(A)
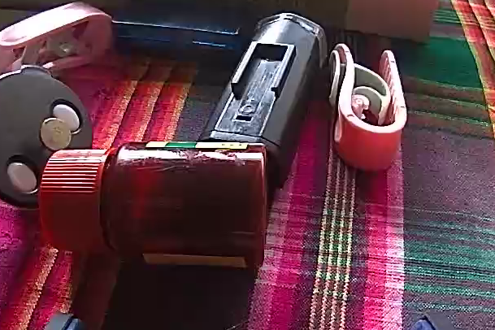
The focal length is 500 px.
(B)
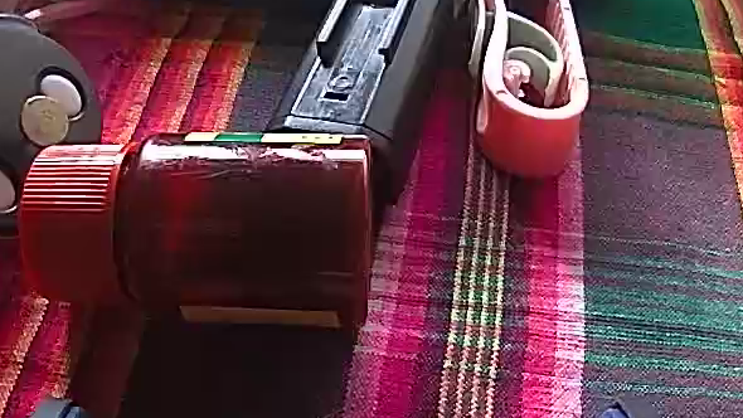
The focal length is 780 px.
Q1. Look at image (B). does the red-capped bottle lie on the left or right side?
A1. Left

